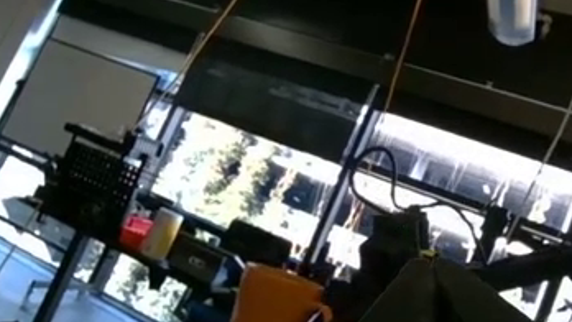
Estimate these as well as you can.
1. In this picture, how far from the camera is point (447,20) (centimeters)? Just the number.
379.7
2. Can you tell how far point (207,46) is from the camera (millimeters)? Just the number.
4589
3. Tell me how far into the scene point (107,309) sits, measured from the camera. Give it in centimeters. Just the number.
426.8
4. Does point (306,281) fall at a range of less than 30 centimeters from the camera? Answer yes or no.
no
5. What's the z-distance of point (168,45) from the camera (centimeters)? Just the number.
464.7
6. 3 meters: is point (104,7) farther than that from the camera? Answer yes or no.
yes
